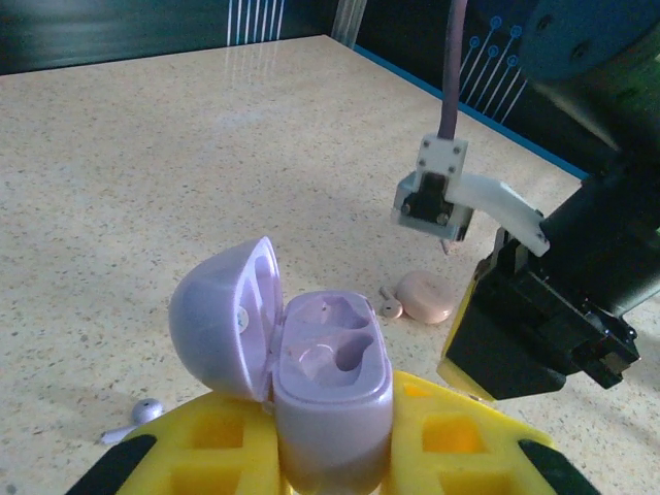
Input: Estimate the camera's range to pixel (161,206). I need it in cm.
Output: It's roughly 35.4 centimeters from the lens.
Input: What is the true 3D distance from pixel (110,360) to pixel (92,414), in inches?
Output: It's about 1.3 inches.
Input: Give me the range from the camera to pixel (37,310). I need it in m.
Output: I'd estimate 0.261 meters.
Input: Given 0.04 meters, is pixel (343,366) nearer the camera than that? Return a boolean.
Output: false
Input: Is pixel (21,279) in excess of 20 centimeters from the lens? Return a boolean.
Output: true
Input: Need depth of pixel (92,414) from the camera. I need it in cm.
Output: That's 22.7 centimeters.
